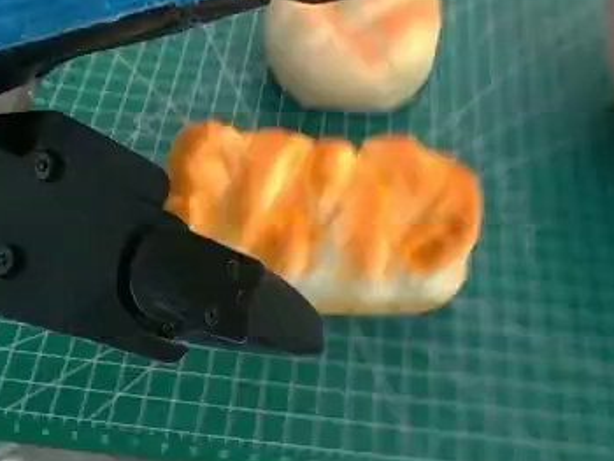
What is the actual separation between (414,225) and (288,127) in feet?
0.328

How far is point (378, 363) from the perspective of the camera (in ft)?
0.801

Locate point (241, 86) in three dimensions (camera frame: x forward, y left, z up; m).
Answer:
(0.306, 0.029, 0.065)

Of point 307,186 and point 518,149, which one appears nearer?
point 307,186

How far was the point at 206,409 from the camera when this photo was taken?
23.1 cm

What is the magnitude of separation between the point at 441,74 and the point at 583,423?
16.4 centimetres

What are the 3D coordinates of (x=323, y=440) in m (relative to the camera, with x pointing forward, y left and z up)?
(0.229, -0.005, -0.068)

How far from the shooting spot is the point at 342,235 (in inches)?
8.34

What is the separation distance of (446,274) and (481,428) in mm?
59

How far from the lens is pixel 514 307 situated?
0.852 ft

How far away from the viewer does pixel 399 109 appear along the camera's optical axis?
0.306 m

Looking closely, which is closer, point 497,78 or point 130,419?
point 130,419

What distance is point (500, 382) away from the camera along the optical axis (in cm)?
24.4

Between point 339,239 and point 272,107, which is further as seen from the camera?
point 272,107

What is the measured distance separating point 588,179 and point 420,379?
121 millimetres

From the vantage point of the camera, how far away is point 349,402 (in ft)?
0.775

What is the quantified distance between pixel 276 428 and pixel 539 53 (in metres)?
0.221

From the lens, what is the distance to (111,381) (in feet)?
0.766

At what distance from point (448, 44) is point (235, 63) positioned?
0.342 feet

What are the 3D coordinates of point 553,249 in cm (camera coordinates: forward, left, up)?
(27.4, -9.8, -0.7)

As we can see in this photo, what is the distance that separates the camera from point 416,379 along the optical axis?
0.243m
